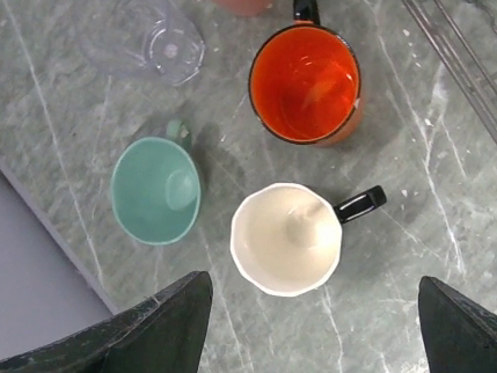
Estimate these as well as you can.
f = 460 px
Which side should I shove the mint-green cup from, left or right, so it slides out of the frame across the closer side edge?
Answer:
Right
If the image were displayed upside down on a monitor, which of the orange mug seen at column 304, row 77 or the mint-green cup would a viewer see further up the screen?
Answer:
The mint-green cup
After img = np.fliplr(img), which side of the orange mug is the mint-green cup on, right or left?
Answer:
Right
